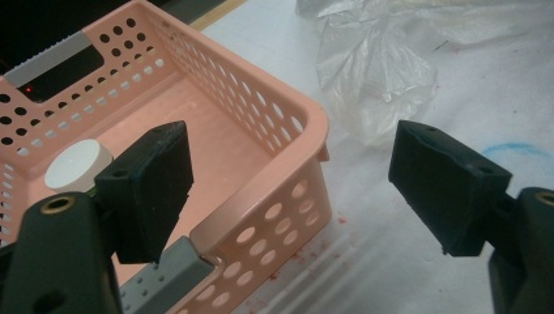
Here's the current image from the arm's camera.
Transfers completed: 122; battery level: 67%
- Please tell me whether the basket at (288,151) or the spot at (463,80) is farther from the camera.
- The spot at (463,80), I'd say.
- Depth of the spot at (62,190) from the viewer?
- Approximately 17.6cm.
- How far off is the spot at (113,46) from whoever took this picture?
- Looks like 28.6cm.
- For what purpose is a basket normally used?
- Holding or carrying items
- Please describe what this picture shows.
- The picture shows the dark jaws of a gripper above a pale surface, with a pink perforated basket holding a round white object on the left and a crumpled clear plastic bag at the top.
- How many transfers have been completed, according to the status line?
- 122 transfers
